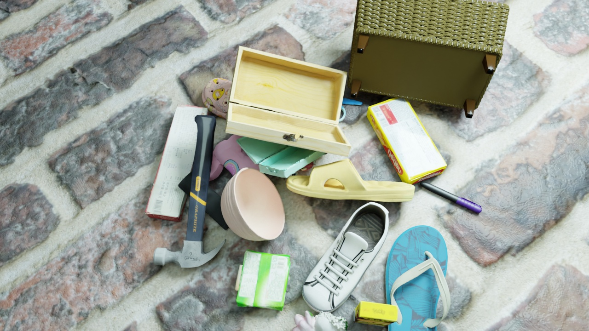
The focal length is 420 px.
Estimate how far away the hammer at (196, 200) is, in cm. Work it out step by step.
Opposite edges: (208, 115), (163, 265)
Actual span across the view ≈ 32.2 cm
Span in pixels = √((208 − 163)² + (265 − 115)²) = 157 px
Distance = focal length × actual span / span in pixels = 420 × 32.2 / 157 = 86.1 cm
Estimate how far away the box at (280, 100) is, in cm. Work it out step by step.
Opposite edges: (227, 119), (350, 144)
Actual span across the view ≈ 26.7 cm
Span in pixels = √((350 − 227)² + (144 − 119)²) = 126 px
Distance = focal length × actual span / span in pixels = 420 × 26.7 / 126 = 89.0 cm
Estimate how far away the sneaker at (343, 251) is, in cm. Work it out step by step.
Opposite edges: (384, 207), (311, 308)
Actual span across the view ≈ 24.1 cm
Span in pixels = √((384 − 311)² + (308 − 207)²) = 125 px
Distance = focal length × actual span / span in pixels = 420 × 24.1 / 125 = 81.0 cm
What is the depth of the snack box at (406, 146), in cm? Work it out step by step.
Opposite edges: (384, 100), (427, 178)
Actual span across the view ≈ 19.8 cm
Span in pixels = √((427 − 384)² + (178 − 100)²) = 89 px
Distance = focal length × actual span / span in pixels = 420 × 19.8 / 89 = 93.4 cm
